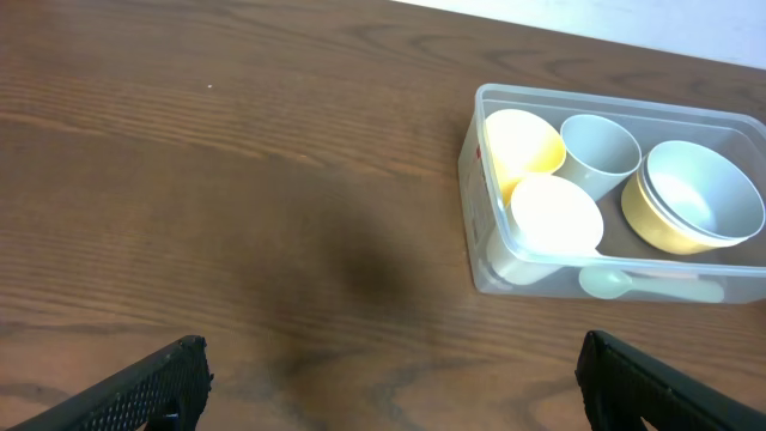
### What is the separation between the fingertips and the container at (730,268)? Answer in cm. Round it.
36

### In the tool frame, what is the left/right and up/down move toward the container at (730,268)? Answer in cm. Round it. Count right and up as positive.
[28, -10]

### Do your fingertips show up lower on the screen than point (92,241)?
yes

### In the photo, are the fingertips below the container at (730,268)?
yes

